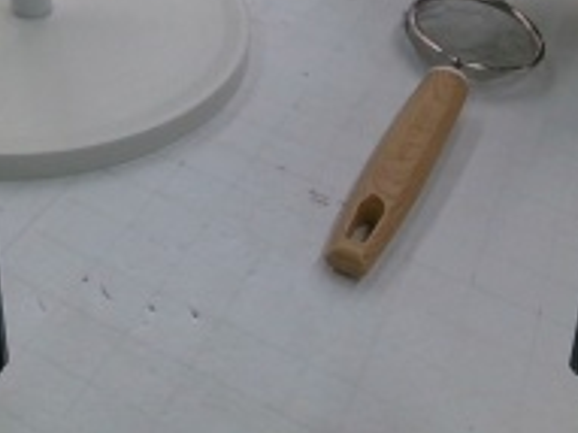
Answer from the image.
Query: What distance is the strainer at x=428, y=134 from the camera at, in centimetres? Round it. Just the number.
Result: 27
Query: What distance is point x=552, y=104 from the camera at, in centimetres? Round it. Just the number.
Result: 34
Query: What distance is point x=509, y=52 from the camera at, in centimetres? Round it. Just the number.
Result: 37
